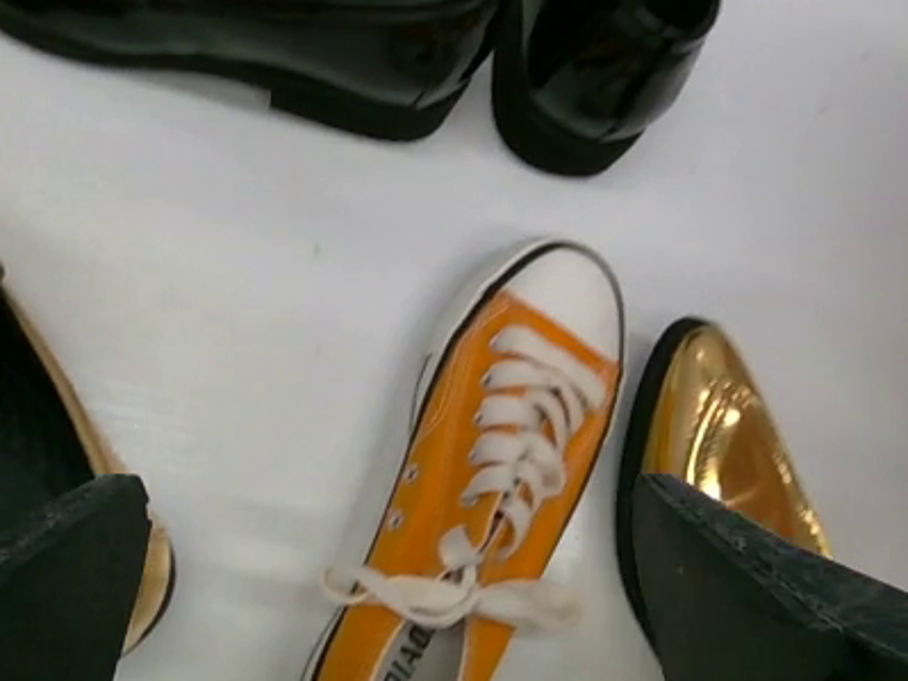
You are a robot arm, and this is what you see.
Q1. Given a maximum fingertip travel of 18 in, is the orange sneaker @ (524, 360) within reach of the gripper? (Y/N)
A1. Y.

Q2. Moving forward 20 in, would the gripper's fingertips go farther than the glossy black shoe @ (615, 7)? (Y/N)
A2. Y.

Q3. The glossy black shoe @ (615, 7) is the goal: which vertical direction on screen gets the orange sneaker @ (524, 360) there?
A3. Up.

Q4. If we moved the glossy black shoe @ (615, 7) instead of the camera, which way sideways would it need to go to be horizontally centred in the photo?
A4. Left.

